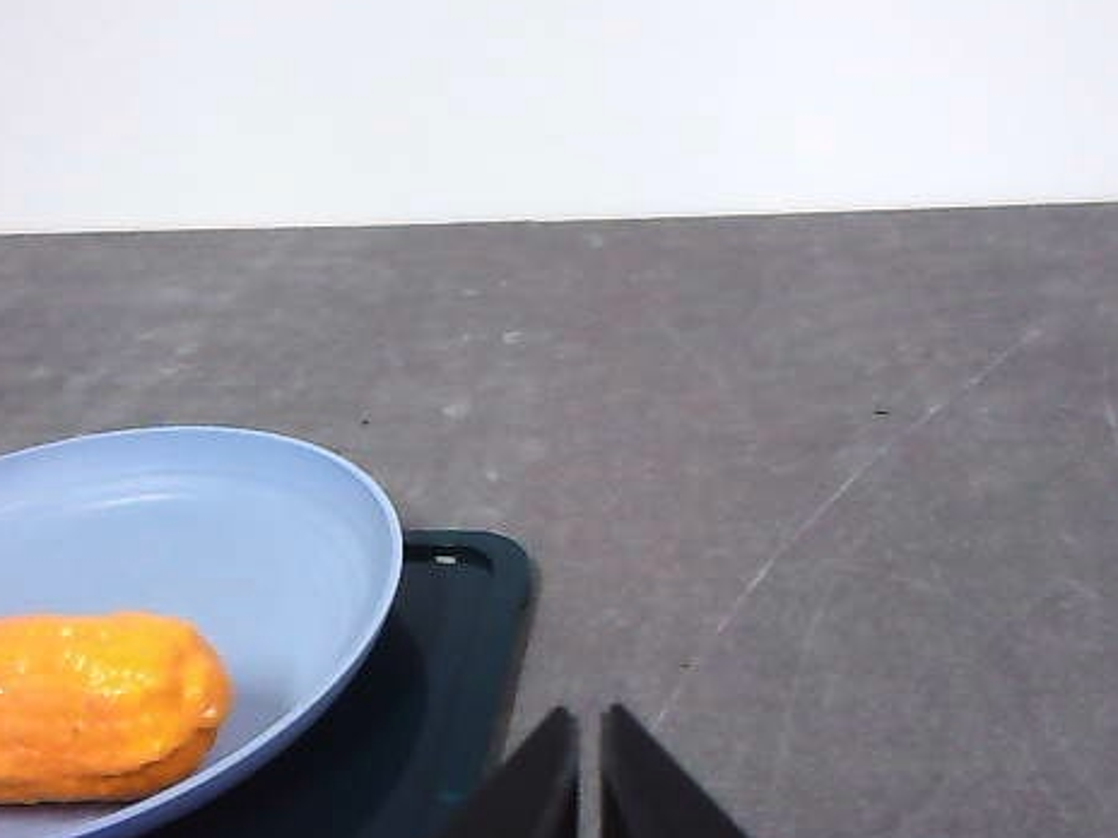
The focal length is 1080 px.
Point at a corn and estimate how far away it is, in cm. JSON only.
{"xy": [46, 709], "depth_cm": 25.7}
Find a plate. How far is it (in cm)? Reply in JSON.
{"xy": [251, 535], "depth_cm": 37.9}
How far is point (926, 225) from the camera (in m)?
0.683
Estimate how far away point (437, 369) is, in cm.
52.5
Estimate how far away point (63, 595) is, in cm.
36.4
